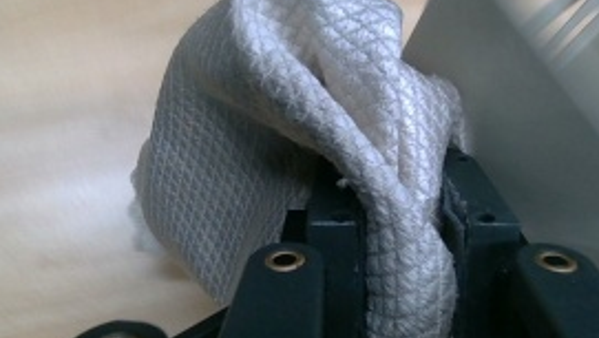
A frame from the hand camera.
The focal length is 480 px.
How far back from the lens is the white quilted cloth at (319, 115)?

~8.7 cm.

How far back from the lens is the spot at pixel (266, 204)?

~12.0 cm.

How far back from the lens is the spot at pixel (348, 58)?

~9.0 cm.

